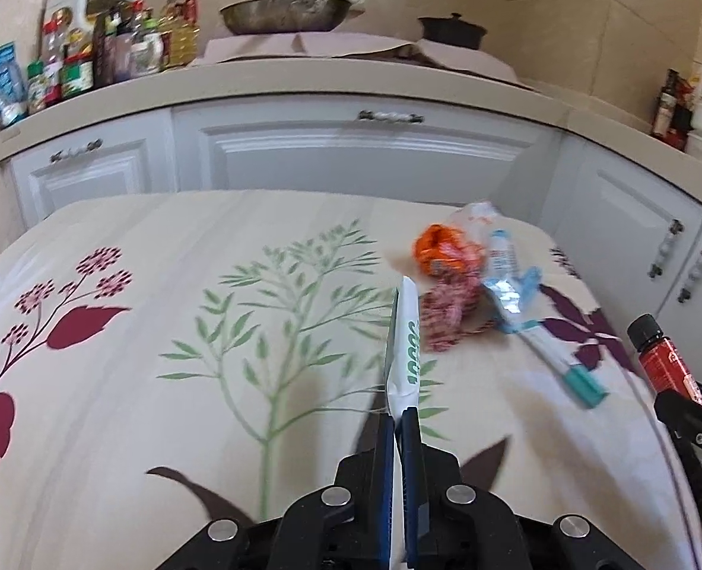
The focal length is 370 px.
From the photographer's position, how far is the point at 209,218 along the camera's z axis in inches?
15.38

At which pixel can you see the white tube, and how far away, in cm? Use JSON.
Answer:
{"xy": [407, 345], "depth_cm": 14.2}

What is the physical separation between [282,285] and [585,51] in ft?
3.169

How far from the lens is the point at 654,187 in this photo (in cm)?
46.3

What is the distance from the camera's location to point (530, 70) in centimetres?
89.2

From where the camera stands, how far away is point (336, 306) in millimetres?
265

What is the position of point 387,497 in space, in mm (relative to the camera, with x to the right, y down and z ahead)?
(8, 51, 78)

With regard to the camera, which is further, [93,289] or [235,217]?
[235,217]

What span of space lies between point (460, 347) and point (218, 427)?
161mm

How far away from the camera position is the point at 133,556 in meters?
0.109

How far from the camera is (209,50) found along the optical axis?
603 mm

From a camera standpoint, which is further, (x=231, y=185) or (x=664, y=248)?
(x=231, y=185)

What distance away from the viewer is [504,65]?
735 mm

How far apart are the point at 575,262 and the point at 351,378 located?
70.1 cm

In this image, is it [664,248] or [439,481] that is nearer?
[439,481]

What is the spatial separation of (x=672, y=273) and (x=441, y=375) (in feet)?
1.781

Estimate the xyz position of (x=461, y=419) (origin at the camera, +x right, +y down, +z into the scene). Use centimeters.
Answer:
(6.1, 7.4, 18.6)

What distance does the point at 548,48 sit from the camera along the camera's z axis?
0.790 m

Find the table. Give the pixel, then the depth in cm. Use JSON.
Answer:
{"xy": [95, 410], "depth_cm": 17.4}
